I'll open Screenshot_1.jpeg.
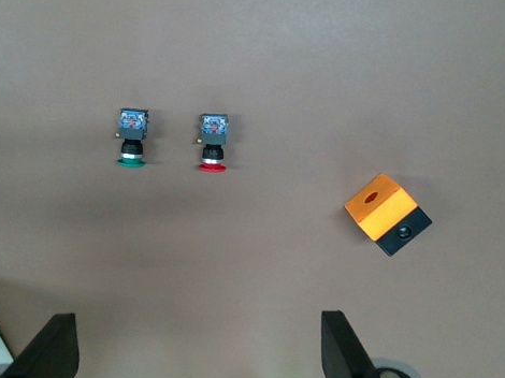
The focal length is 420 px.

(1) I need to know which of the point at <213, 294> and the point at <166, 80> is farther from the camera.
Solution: The point at <213, 294>
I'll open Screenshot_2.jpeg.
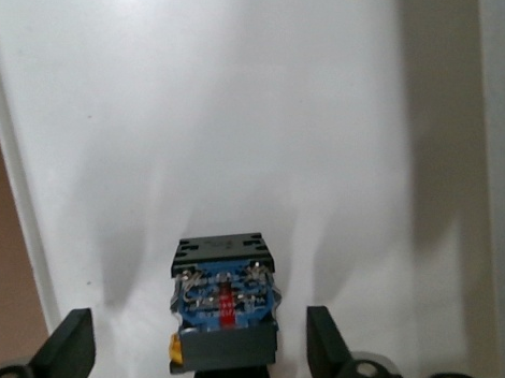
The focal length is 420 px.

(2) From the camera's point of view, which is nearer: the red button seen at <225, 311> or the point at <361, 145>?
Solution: The red button seen at <225, 311>
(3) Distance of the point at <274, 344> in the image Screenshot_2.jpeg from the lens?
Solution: Roughly 13.3 cm
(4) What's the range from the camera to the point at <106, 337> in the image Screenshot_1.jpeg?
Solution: Roughly 66.7 cm
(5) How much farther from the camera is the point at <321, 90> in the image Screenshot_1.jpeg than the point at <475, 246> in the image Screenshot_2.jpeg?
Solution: 37.6 cm
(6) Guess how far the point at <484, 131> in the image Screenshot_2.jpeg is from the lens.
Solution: Roughly 17.4 cm
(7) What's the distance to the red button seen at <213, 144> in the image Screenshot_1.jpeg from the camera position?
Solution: Roughly 55.9 cm
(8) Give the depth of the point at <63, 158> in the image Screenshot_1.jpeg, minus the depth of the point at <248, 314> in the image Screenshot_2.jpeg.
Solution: 44.5 cm
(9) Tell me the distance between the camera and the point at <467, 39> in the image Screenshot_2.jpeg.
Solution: Roughly 16.4 cm
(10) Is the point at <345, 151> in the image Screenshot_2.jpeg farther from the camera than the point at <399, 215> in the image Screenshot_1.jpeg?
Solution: Nope
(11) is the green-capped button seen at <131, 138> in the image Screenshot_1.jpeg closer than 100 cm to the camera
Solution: Yep
